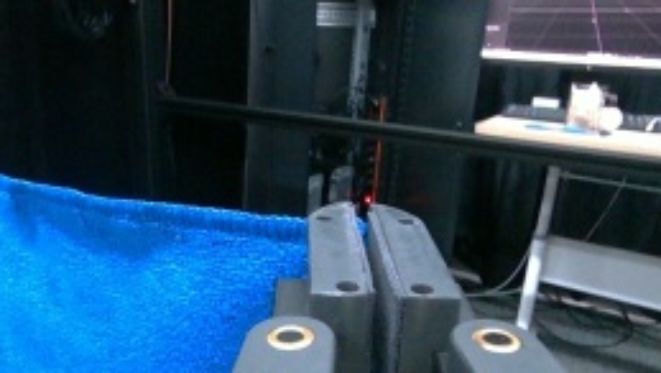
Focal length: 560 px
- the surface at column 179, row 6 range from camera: 1.54 meters
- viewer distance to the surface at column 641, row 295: 1.54 meters
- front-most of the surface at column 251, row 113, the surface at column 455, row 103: The surface at column 251, row 113
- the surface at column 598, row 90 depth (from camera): 1.24 meters
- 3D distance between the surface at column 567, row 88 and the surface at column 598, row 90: 0.68 meters
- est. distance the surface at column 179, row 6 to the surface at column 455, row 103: 0.82 meters
